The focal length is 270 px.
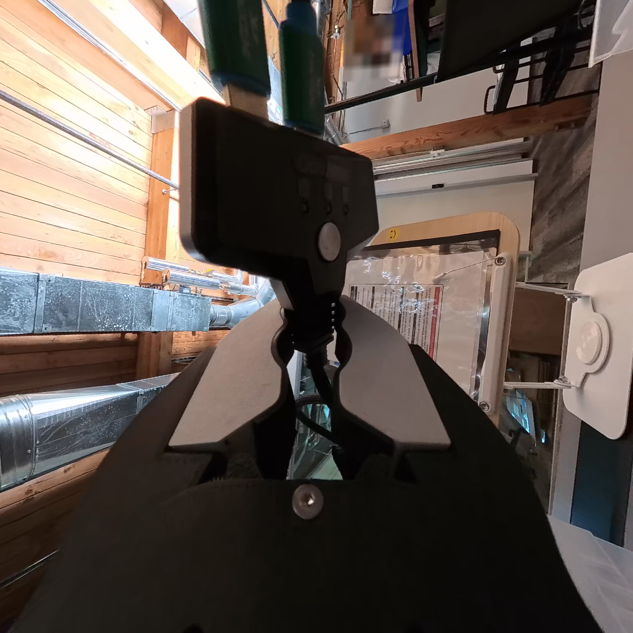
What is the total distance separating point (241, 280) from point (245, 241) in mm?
3114

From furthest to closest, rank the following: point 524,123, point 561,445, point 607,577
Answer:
point 524,123, point 561,445, point 607,577

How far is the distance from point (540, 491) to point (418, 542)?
3.456 meters

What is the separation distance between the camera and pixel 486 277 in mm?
363

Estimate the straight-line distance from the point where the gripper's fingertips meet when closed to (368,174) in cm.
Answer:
6.6

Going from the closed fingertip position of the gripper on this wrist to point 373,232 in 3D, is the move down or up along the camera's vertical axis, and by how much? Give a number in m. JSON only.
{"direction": "up", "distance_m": 0.032}

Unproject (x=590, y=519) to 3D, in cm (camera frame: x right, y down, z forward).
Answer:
(36.2, 26.8, 35.0)

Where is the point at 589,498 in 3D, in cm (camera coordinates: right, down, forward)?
(36.7, 24.5, 35.7)

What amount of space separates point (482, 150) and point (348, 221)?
5.101 metres

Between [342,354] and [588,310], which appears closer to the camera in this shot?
[342,354]

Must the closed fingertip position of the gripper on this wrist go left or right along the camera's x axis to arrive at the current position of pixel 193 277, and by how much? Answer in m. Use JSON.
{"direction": "left", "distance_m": 1.022}

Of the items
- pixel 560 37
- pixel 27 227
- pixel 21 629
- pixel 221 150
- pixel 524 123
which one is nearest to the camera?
pixel 21 629

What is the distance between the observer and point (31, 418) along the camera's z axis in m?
1.334

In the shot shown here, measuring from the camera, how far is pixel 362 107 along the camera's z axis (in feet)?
15.831

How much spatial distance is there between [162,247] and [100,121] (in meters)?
1.014

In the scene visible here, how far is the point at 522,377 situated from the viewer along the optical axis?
102.70 inches

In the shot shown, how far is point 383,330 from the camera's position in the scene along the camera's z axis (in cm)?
10.3

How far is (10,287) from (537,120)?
3.768 meters

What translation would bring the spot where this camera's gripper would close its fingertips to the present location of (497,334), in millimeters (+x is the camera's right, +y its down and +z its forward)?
(233, 31, 197)

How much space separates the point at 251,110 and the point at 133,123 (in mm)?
3164

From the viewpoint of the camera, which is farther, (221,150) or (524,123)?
(524,123)

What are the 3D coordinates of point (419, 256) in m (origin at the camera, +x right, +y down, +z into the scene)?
(0.170, -0.099, 0.436)

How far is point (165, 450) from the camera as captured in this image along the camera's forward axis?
61 mm

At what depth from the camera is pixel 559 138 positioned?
264.2cm

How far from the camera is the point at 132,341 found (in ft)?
7.962

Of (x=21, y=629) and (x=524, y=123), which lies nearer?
(x=21, y=629)

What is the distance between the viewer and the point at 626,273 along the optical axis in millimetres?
323
